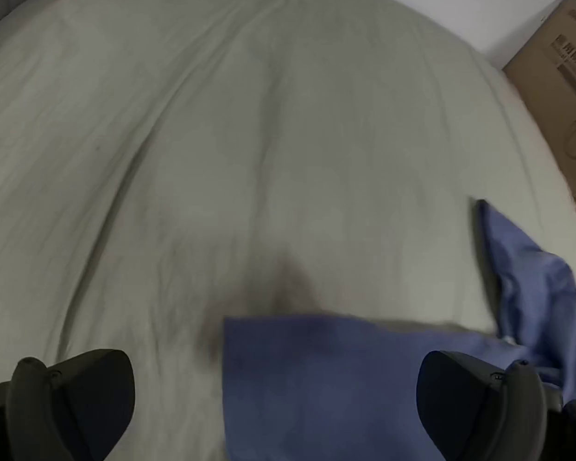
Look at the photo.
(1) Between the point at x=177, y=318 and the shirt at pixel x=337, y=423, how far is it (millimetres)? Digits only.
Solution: 111
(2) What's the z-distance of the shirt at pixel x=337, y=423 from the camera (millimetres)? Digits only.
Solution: 126
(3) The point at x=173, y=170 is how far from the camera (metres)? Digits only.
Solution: 0.160
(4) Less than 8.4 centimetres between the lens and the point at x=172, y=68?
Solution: Nope
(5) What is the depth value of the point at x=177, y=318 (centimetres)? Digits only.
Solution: 12.9
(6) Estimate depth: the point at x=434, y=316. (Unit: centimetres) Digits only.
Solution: 17.1
